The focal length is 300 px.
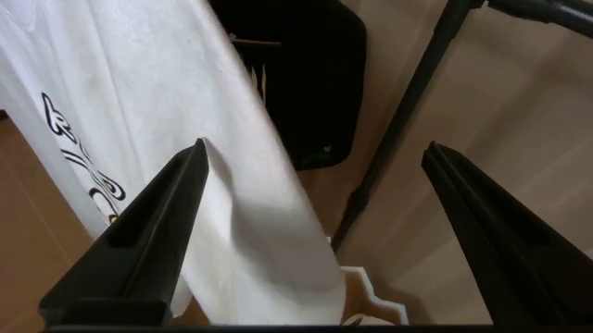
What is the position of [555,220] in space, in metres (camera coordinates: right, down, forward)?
(0.481, 0.098, 0.543)

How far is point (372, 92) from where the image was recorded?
2.386 feet

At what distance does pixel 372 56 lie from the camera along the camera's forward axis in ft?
2.193

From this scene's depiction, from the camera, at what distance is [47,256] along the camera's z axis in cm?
122.8

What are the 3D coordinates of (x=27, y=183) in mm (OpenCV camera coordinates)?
(-1267, 78, 1409)

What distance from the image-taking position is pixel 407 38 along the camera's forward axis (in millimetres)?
581

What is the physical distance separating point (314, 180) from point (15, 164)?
1.486 meters

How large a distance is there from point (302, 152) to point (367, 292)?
0.691 meters

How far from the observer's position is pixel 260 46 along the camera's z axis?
0.604 meters

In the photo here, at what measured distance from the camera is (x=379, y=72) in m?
0.677

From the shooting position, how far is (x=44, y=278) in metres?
1.177

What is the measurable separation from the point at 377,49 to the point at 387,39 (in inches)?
1.49

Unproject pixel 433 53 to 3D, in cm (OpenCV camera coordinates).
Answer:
(14.7, -12.1, 31.4)

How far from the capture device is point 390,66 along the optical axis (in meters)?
0.647

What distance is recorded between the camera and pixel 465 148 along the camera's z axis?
609 mm
